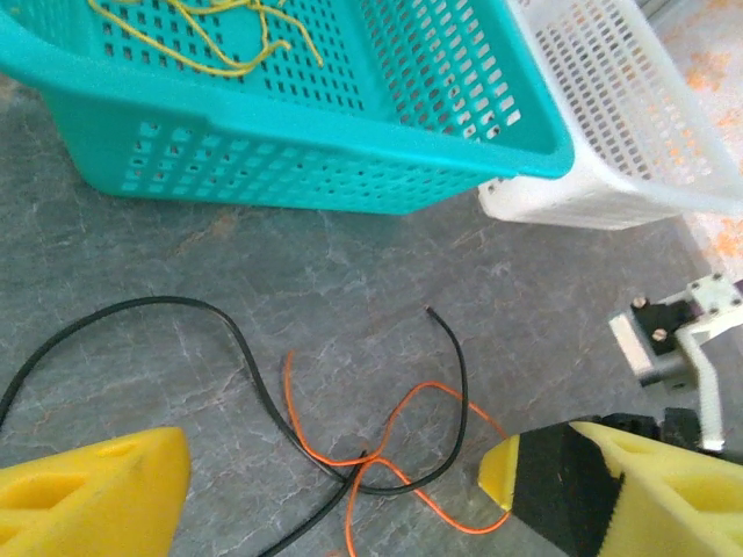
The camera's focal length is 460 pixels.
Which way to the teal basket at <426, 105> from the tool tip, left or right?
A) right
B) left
A

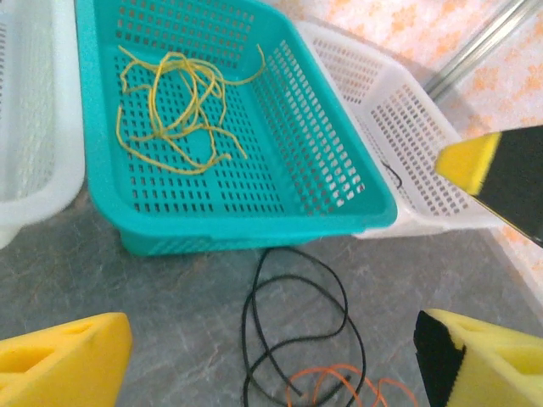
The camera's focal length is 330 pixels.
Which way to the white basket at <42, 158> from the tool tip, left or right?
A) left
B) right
A

